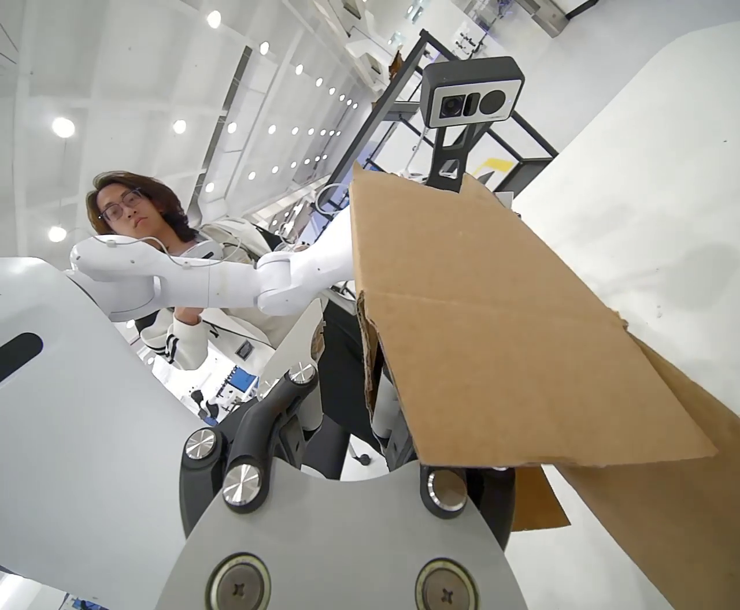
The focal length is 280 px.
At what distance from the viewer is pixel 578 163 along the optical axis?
0.42 metres

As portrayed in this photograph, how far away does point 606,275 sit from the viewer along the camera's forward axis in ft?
0.90

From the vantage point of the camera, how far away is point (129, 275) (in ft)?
1.30

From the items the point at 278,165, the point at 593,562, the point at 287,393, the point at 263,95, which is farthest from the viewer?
the point at 278,165

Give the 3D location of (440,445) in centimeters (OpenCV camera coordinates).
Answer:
(1.8, 3.2, 6.1)

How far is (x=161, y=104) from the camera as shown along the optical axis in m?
2.86

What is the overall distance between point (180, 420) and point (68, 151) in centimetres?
343.4

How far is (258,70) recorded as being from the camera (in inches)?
143.32

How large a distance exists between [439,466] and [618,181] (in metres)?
0.45

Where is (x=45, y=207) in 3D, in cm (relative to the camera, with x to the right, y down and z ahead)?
(-287.5, -86.2, 242.3)

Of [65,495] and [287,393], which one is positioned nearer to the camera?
[287,393]

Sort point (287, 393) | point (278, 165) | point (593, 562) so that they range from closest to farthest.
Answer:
1. point (287, 393)
2. point (593, 562)
3. point (278, 165)

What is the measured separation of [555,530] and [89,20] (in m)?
3.57

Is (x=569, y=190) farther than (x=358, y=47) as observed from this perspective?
No

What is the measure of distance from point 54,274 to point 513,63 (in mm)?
474

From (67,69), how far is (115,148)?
85.0 centimetres

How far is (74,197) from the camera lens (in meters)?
2.62

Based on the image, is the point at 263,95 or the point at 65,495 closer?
the point at 65,495

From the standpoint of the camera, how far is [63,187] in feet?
8.11

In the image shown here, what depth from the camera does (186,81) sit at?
2.93 metres

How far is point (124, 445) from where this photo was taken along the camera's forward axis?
0.27 meters

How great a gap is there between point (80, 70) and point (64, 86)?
0.18m

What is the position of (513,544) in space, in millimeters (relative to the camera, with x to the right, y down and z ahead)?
(125, 194, 208)
